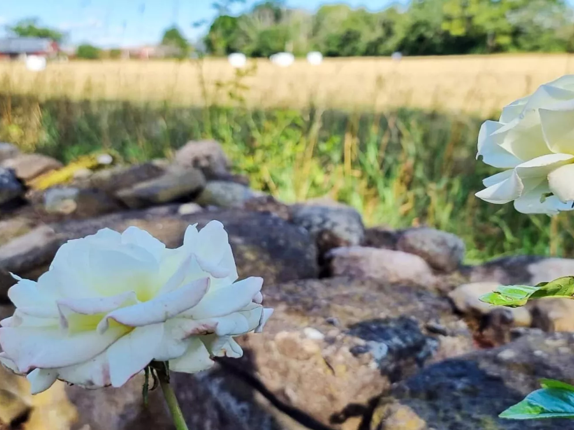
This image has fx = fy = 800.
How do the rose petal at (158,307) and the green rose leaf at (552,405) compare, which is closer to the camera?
rose petal

